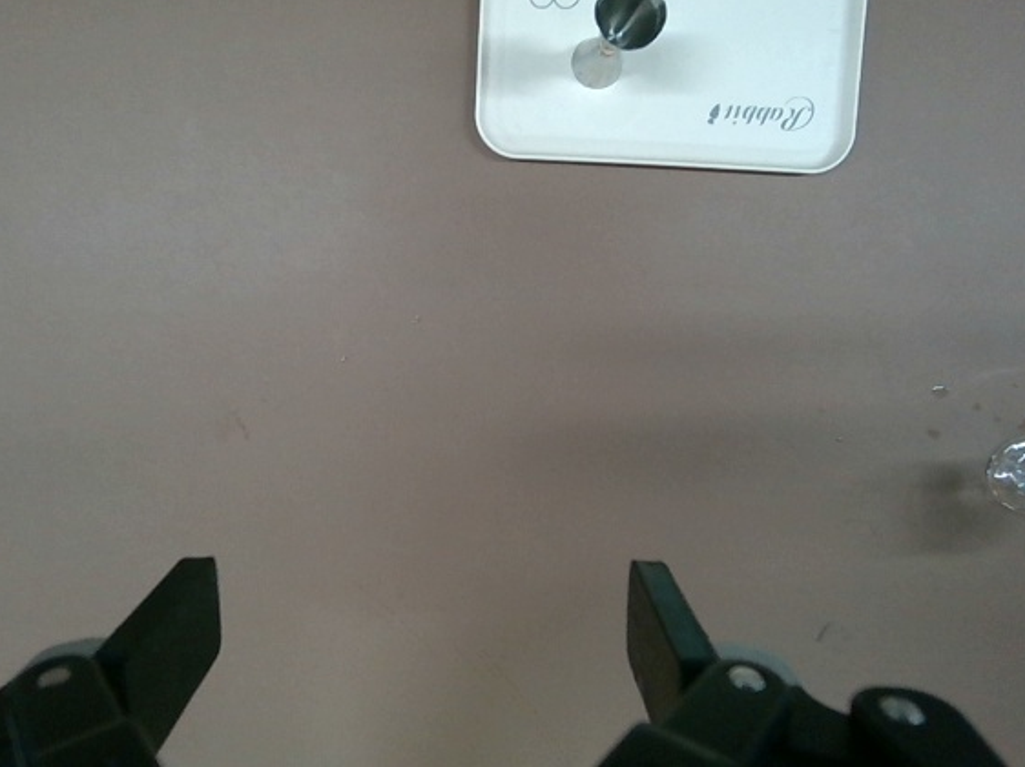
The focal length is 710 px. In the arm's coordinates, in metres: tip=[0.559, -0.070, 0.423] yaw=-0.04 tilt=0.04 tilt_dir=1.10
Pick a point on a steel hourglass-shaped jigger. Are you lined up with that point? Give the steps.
Steel hourglass-shaped jigger: pixel (630, 10)
Spot straight below the gripper: (448, 384)
Offset right in the image ≈ 0.123 m
Offset up in the image ≈ 0.255 m
Image right, in the arm's axes = (cos(yaw), sin(yaw)) = (cos(-0.04), sin(-0.04)) = (0.999, -0.040)
Image up, in the arm's axes = (-sin(yaw), cos(yaw)) = (0.040, 0.999)
Move = offset right × image right + offset up × image up = 0.123 × (0.999, -0.040) + 0.255 × (0.040, 0.999) = (0.133, 0.250) m
Goal = tip + move = (0.559, -0.070) + (0.133, 0.250) = (0.692, 0.180) m
Distance to move = √(0.133² + 0.250²) = 0.283 m
Lined up (within 0.02 m)? 0.283 ≥ 0.02, so no
